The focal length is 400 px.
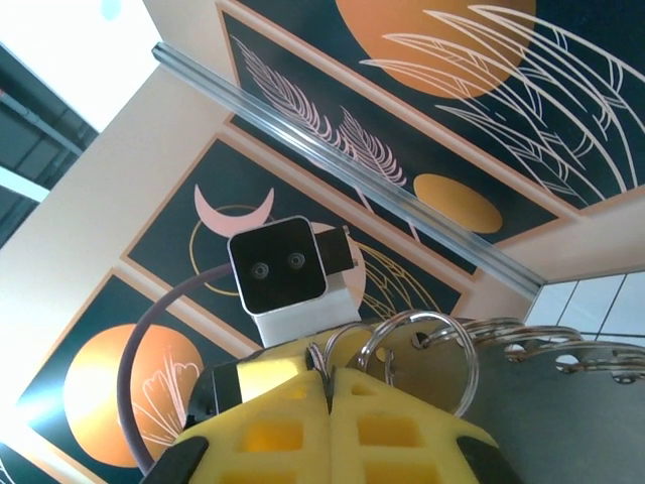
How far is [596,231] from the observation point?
0.561 meters

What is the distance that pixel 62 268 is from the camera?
0.779m

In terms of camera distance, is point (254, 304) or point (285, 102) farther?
point (285, 102)

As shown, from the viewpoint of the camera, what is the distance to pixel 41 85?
231.7cm

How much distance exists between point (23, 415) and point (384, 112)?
83.6cm

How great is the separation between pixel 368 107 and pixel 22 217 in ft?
8.976

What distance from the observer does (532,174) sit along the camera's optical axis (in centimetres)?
53.6

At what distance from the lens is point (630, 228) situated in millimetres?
513

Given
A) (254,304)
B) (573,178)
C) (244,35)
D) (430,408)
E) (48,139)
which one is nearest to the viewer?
(430,408)

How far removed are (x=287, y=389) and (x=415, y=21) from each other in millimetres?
455

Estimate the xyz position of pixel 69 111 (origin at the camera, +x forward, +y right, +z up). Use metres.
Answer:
(2.481, -1.593, 0.848)

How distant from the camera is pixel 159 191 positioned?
2.693 ft

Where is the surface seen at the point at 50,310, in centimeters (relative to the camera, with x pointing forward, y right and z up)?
(76.3, -52.5, -12.4)

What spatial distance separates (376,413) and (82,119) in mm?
3027

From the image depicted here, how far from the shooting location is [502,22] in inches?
14.64

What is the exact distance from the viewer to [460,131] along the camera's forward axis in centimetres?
54.8

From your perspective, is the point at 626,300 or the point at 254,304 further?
the point at 626,300

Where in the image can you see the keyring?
(472, 367)
